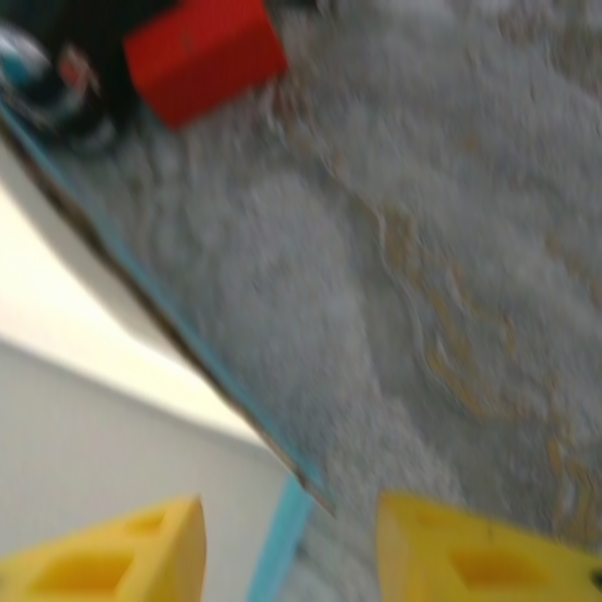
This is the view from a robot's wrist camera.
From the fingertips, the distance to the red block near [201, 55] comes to 18 centimetres.
